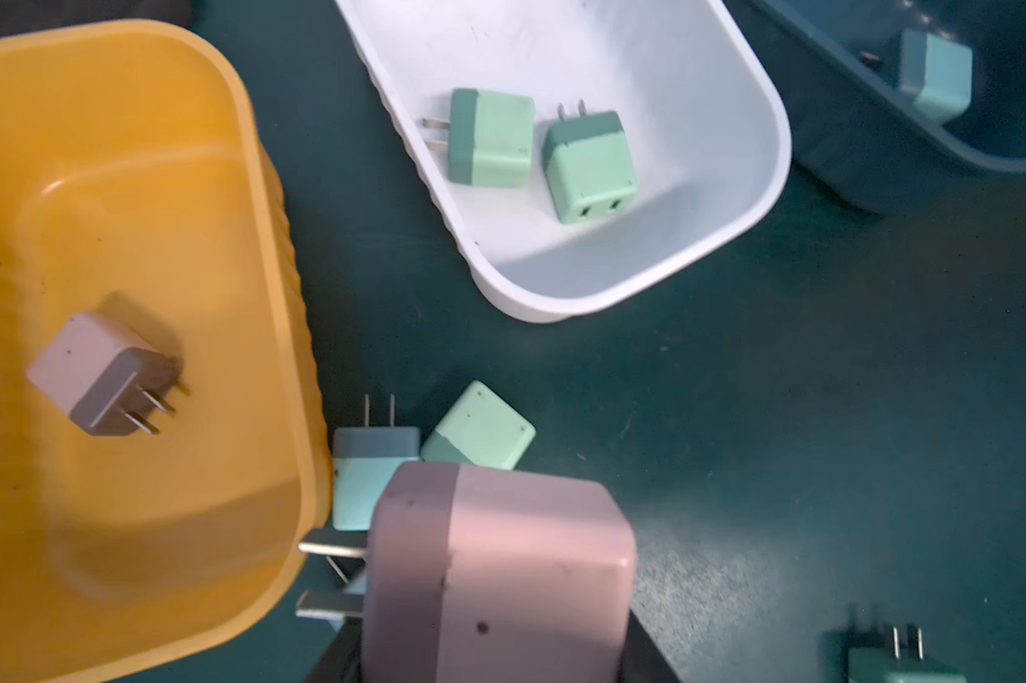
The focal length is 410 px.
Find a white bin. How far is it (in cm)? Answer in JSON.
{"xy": [619, 34], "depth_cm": 23.8}
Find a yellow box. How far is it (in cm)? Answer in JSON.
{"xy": [94, 557], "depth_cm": 20.3}
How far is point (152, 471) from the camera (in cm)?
21.0
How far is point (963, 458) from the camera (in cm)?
23.5
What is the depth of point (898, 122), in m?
0.193
